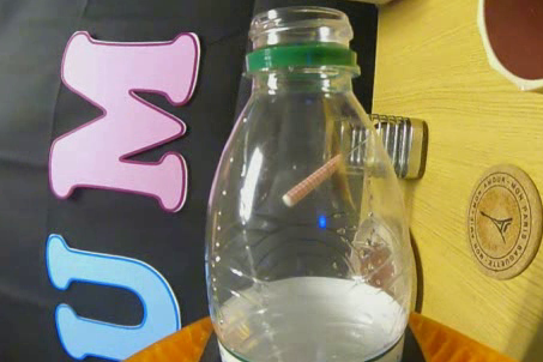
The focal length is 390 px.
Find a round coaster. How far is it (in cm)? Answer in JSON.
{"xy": [506, 199], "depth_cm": 28.5}
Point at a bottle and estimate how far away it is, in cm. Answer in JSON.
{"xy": [309, 253], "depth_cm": 9.3}
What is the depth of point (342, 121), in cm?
10.1
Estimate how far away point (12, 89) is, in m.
0.608
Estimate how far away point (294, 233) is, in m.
0.093
